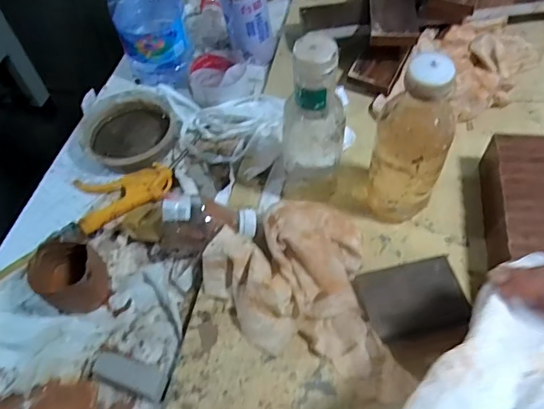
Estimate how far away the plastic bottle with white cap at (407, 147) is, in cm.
48.0
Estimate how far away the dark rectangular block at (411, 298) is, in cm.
48.0
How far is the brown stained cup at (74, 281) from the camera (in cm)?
49.9
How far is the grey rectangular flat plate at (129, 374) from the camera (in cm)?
45.8
